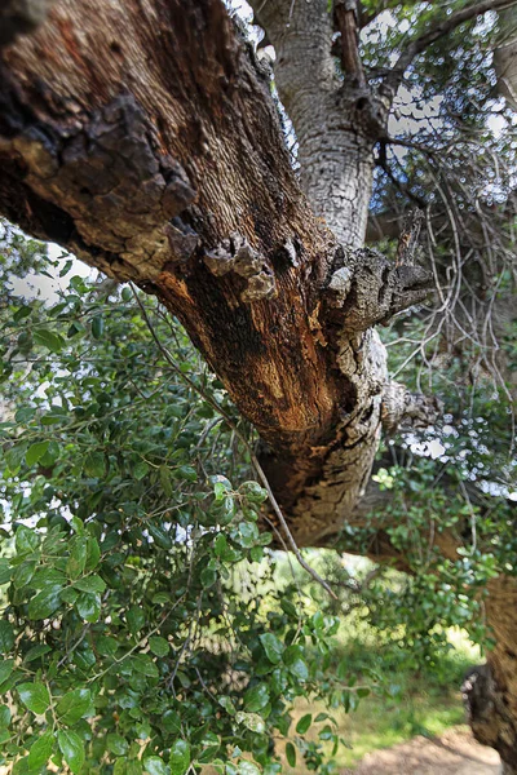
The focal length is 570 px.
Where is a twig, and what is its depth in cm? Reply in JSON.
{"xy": [247, 446], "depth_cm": 93.2}
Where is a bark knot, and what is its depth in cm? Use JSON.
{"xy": [114, 186], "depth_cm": 59.5}
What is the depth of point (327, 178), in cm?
119.8
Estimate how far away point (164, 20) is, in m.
0.601
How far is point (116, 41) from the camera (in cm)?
58.4
